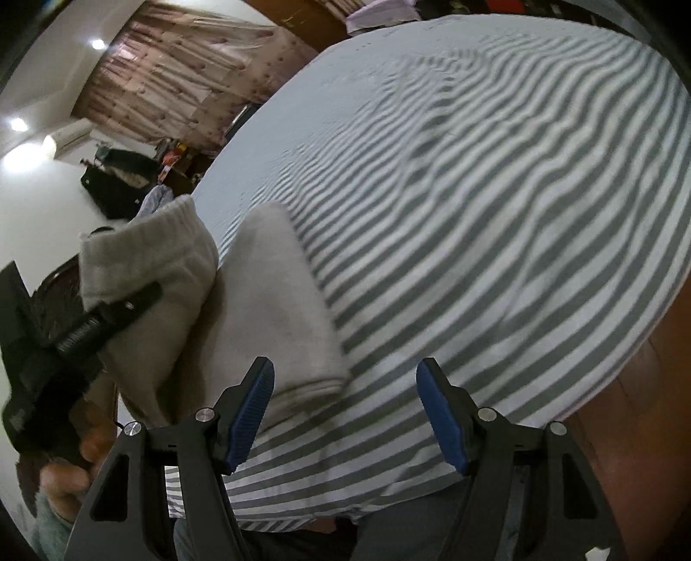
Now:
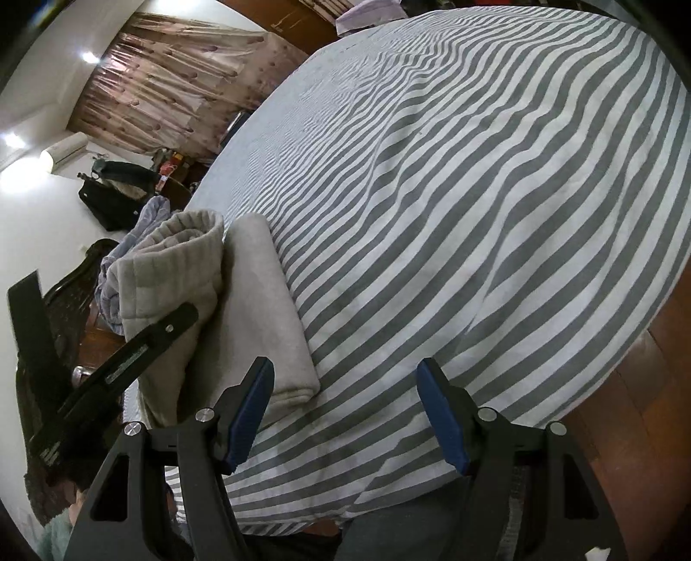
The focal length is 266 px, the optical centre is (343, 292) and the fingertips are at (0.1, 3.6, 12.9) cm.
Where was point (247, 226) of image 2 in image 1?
[269, 214]
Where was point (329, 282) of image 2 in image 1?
[362, 271]
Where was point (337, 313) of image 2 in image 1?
[371, 302]
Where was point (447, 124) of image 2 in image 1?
[477, 128]
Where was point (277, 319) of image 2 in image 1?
[300, 308]
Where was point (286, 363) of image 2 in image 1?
[310, 353]
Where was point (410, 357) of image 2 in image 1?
[445, 347]
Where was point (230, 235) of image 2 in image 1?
[246, 222]
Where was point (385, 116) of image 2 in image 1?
[413, 115]
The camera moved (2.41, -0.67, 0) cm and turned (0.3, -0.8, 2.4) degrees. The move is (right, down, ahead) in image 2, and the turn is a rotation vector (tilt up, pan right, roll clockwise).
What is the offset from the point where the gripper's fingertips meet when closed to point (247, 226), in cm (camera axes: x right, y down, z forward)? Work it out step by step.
In image 1: (269, 214)
Lens distortion: too large to triangulate
Depth ≈ 25.3 cm
Right of the camera ≈ -9.8 cm
Down from the camera ≈ -6.7 cm
From the fingertips = (right, down, depth) - fingertips = (-9.8, -6.7, 25.3) - (0.1, 3.6, 12.9) = (-9.9, -10.3, 12.4) cm
Between the fingers? no
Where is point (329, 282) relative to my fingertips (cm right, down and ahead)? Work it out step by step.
In image 1: (362, 271)
Lens distortion: small
Without the rotation = (362, 271) rotated by (-0.3, 0.8, -2.4) degrees = (365, 272)
Disparity in x = 365 - 329 = 36 px
Pixels from centre = 365 - 343 = 22 px
Depth = (focal length * move right - pixels from centre * move ahead) / disparity = (266 * 2.41 - 22 * 0) / 36 = (641.06 - 0) / 36 = 641.06 / 36 = 17.8 cm
Right of the camera = (x - centre x) * depth / focal length = (329 - 343) * 17.8 / 266 = -0.9 cm
Down from the camera = (y - centre y) * depth / focal length = (282 - 292) * 17.8 / 266 = -0.7 cm
From the fingertips = (right, down, depth) - fingertips = (-0.9, -0.7, 17.8) - (0.1, 3.6, 12.9) = (-1.0, -4.3, 4.9) cm
Between the fingers? no
